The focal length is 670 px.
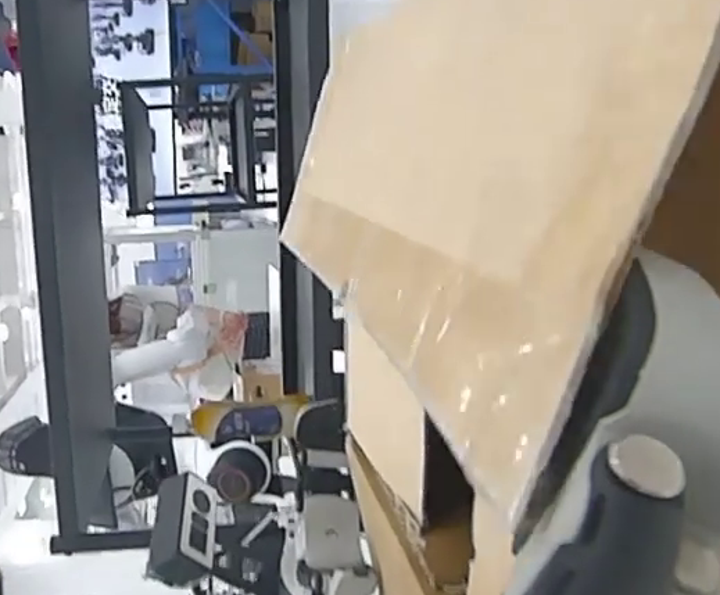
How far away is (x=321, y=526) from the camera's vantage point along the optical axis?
17.24 inches

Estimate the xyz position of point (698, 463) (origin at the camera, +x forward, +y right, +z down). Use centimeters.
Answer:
(8.1, 3.7, 1.9)

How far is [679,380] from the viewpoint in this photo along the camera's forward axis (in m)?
0.082

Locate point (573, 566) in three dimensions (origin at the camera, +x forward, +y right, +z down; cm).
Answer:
(7.1, 2.0, 2.6)

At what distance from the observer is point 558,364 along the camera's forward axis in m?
0.094

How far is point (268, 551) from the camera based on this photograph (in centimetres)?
46.5

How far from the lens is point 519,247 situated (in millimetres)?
114

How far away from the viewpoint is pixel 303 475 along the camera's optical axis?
46.2 centimetres

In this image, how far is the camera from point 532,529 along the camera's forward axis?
8.6 cm

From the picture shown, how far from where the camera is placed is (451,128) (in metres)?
0.159

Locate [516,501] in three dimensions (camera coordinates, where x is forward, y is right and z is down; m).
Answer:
(0.090, 0.019, 0.026)

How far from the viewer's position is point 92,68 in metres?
0.976

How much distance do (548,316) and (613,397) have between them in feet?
0.065
